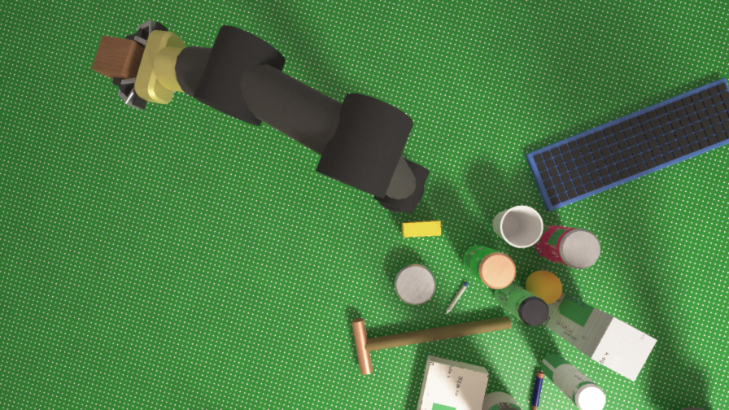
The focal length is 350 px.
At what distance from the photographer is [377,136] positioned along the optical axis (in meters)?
0.34

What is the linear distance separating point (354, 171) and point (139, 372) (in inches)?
30.09

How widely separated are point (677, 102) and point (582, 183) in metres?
0.25

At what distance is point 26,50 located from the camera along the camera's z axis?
778mm

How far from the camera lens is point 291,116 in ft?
1.22

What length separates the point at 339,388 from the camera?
75.8cm

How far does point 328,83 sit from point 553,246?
1.847 feet

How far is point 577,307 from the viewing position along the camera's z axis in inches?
25.34

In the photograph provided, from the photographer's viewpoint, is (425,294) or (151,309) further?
(151,309)

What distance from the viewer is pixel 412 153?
75.3 cm

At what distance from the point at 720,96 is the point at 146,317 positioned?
1302mm

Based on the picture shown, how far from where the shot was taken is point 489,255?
2.070 ft

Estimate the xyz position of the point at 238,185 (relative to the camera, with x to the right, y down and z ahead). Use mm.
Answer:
(-275, -44, 764)

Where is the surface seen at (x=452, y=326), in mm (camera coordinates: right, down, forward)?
(185, 255, 733)

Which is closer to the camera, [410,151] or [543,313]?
[543,313]

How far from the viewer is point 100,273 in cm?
77.3
